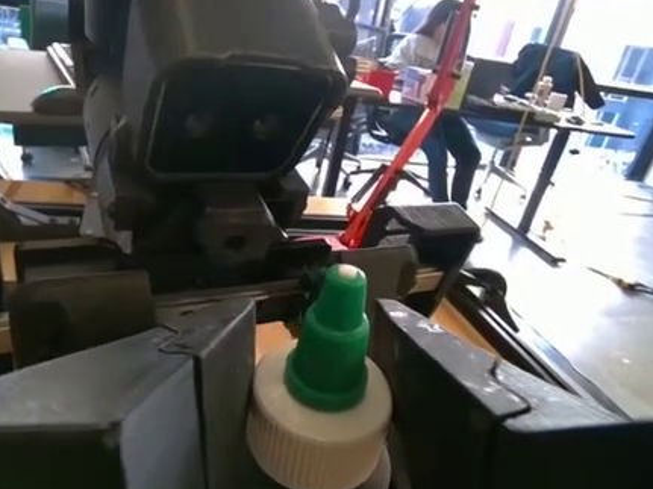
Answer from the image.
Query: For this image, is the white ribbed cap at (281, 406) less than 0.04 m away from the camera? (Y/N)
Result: N
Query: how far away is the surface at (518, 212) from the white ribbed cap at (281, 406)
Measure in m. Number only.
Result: 3.77
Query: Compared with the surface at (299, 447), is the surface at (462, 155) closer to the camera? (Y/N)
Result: N
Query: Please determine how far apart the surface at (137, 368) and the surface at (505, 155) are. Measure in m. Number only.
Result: 3.96
